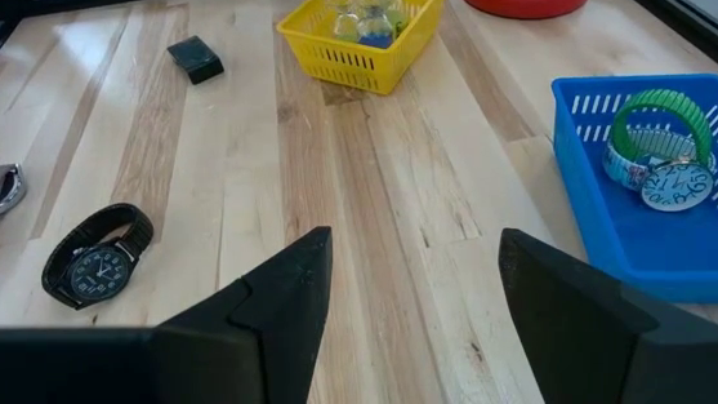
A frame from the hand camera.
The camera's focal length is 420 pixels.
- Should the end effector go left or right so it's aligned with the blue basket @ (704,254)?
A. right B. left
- A. right
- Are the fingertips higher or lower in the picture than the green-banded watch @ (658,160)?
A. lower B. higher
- A. lower
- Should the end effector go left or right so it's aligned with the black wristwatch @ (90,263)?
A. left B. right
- A. left
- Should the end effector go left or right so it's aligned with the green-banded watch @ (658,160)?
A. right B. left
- A. right
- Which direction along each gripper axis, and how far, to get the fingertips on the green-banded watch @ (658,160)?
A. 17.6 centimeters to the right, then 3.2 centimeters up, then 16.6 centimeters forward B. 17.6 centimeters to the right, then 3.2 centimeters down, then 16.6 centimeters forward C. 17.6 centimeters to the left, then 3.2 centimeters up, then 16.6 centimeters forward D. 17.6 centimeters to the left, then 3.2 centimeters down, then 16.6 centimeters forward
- B. 17.6 centimeters to the right, then 3.2 centimeters down, then 16.6 centimeters forward
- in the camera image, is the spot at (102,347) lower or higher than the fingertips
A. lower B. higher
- A. lower
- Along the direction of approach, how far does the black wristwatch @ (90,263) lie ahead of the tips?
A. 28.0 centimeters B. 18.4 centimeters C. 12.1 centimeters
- C. 12.1 centimeters
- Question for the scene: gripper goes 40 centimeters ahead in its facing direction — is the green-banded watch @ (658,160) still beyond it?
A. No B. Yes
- A. No
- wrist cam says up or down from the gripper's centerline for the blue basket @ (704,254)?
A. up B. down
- B. down
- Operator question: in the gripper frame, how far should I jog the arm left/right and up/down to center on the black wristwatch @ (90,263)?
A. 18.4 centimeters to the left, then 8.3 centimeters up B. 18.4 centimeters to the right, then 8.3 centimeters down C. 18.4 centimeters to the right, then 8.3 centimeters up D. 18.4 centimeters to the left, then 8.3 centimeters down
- D. 18.4 centimeters to the left, then 8.3 centimeters down
